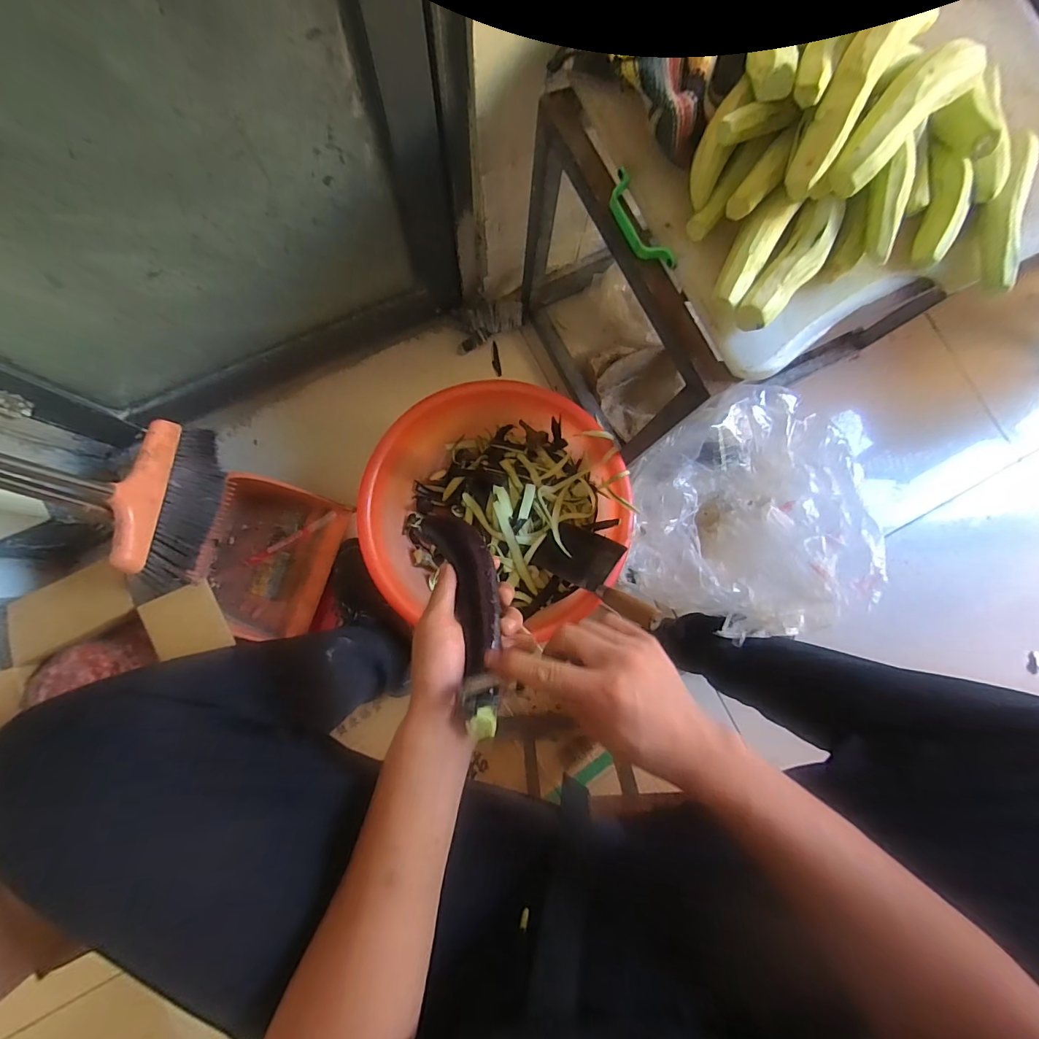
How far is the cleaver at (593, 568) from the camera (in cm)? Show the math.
Edges: (537, 547), (661, 618)
Actual size ~ 21.7 cm
Size in pixels = sqrt((661 - 537)**2 + (618 - 547)**2) = 143 px
Focal length ~ 450 px
Distance = focal length * actual size / size in pixels = 450 * 21.7 / 143 = 68.3 cm
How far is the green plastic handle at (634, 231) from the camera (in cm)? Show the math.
Edges: (618, 170), (673, 269)
Actual size ~ 12.5 cm
Size in pixels = sqrt((673 - 618)**2 + (269 - 170)**2) = 113 px
Distance = focal length * actual size / size in pixels = 450 * 12.5 / 113 = 49.8 cm
